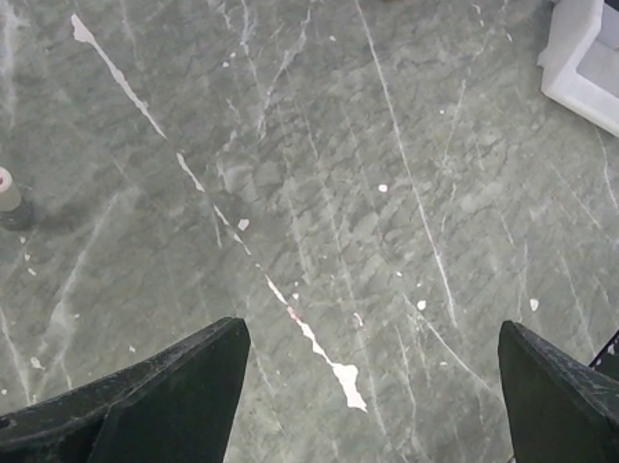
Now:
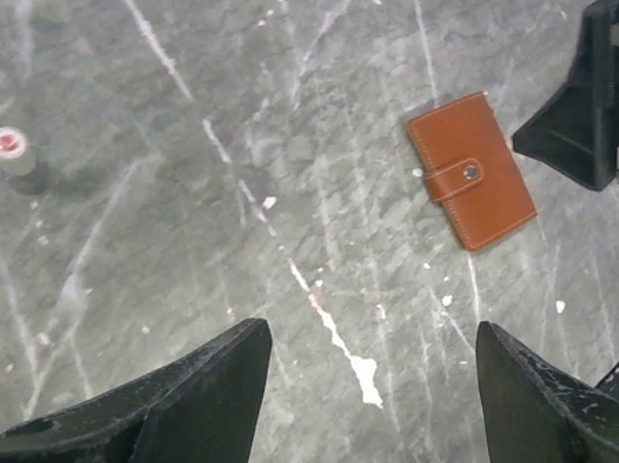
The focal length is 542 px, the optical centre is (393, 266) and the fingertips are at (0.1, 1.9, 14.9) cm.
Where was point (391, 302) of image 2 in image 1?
[367, 310]
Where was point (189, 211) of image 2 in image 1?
[168, 237]
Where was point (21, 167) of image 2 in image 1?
[7, 202]
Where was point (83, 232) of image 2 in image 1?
[69, 262]
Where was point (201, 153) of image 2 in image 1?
[177, 183]
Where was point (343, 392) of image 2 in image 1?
[327, 397]
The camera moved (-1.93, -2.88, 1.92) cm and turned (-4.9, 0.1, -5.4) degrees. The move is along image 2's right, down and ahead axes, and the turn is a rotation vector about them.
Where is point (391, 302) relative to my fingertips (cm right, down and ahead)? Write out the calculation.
Same point in image 1: (367, 310)
Lens distortion: small
Corrected for the turn = (367, 310) rotated by (4.9, -0.1, 5.4) degrees = (364, 261)
Shift in y = 261 - 302 = -41 px
Pixels from centre = 261 - 266 = -5 px
Depth = (focal length * move down - pixels from centre * move ahead) / shift = (542 * (-2.88) - (-5) * 1.92) / (-41) = (-1560.96 - (-9.6)) / (-41) = -1551.36 / (-41) = 37.8 cm
Right of the camera = (x - centre x) * depth / focal length = (391 - 393) * 37.8 / 542 = -0.1 cm
Down from the camera = (y - centre y) * depth / focal length = (302 - 266) * 37.8 / 542 = 2.5 cm
From the fingertips = (right, down, depth) - fingertips = (-0.1, 2.5, 37.8) - (0.1, 1.9, 14.9) = (-0.2, 0.6, 22.9) cm
If I closed now, would that point be between the fingertips? no
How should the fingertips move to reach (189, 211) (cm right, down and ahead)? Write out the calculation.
Same point in image 1: (168, 237)
Lens distortion: small
Corrected for the turn = (168, 237) rotated by (4.9, -0.1, 5.4) degrees = (171, 169)
Shift in y = 169 - 211 = -42 px
Pixels from centre = 169 - 266 = -97 px
Depth = (focal length * move down - pixels from centre * move ahead) / shift = (542 * (-2.88) - (-97) * 1.92) / (-42) = (-1560.96 - (-186.24)) / (-42) = -1374.72 / (-42) = 32.7 cm
Right of the camera = (x - centre x) * depth / focal length = (189 - 393) * 32.7 / 542 = -12.3 cm
Down from the camera = (y - centre y) * depth / focal length = (211 - 266) * 32.7 / 542 = -3.3 cm
From the fingertips = (right, down, depth) - fingertips = (-12.3, -3.3, 32.7) - (0.1, 1.9, 14.9) = (-12.4, -5.2, 17.8) cm
If I closed now, would that point be between the fingertips? no
